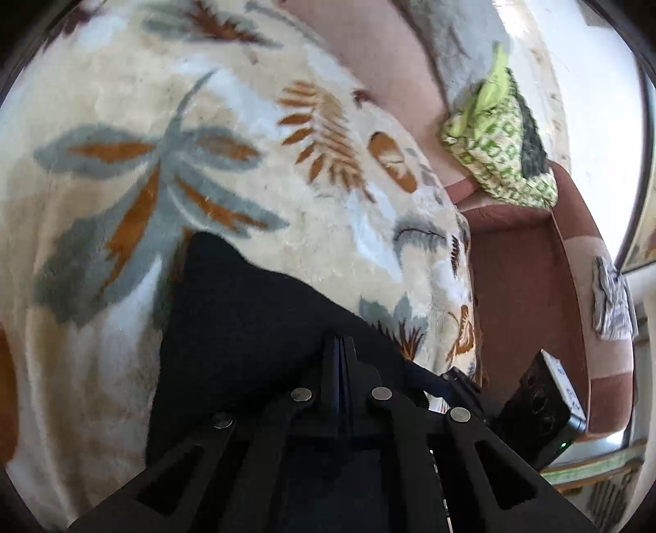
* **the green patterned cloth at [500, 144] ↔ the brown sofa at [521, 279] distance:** 42.6 centimeters.
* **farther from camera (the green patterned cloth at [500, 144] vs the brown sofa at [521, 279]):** The brown sofa.
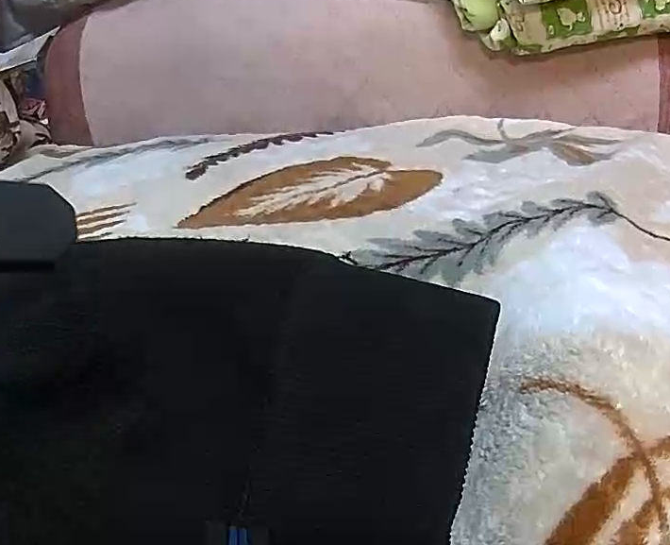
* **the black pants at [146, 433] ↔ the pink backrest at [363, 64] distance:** 49.6 centimeters.
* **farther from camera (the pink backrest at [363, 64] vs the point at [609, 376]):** The pink backrest at [363, 64].
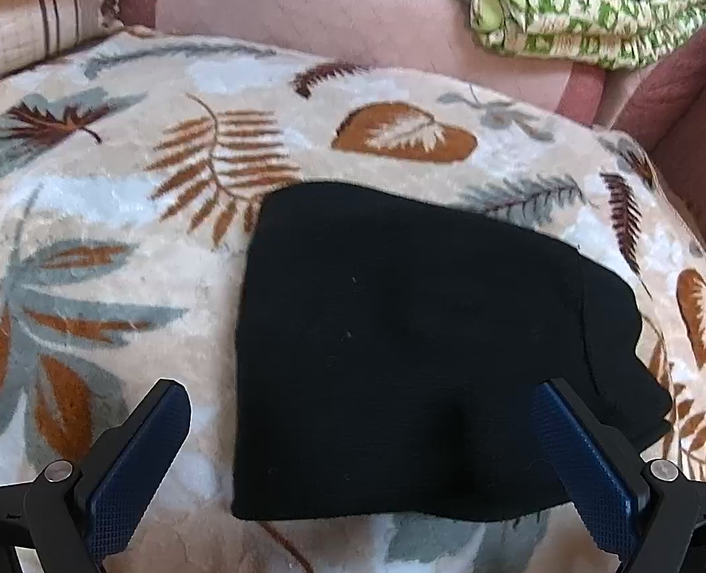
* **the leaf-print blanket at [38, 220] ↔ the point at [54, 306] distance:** 6.0 centimeters.
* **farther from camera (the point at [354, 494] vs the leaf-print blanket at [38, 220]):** The leaf-print blanket at [38, 220].
